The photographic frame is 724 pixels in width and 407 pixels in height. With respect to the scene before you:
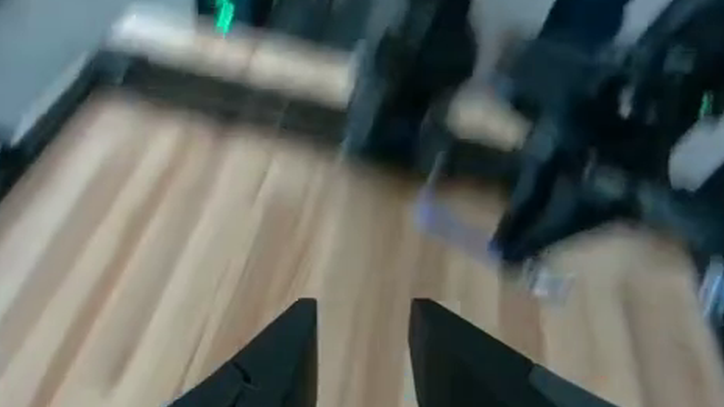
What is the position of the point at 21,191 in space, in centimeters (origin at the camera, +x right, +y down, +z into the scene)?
(-33.6, -1.3, 47.5)

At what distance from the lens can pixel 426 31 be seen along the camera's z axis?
19.87 inches

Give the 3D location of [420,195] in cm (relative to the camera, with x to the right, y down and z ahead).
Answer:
(6.6, -0.8, 58.4)

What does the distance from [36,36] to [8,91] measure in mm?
400

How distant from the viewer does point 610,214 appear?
29.6 cm

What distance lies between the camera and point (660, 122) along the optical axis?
284 mm

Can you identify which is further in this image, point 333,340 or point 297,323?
point 333,340

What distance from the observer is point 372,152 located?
1.959 feet

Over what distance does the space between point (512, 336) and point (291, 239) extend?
0.233m

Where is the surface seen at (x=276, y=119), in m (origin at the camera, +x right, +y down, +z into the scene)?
(-0.102, -0.100, 0.606)

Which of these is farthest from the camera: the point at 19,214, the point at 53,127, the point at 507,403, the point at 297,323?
the point at 53,127

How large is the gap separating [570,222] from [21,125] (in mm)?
522

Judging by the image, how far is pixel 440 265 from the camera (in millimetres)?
520

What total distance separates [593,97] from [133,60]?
1.763 feet

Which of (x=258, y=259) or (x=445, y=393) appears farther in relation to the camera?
(x=258, y=259)

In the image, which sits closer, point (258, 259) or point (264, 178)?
point (258, 259)

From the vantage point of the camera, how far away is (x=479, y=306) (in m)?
0.496

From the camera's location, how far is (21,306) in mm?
398

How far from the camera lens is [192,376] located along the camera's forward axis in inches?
15.38

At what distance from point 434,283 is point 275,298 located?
0.159 meters

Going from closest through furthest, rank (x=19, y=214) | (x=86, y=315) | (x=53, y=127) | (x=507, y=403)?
(x=507, y=403) < (x=86, y=315) < (x=19, y=214) < (x=53, y=127)

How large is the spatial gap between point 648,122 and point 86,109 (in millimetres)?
554

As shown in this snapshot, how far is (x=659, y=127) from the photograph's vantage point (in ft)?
0.934
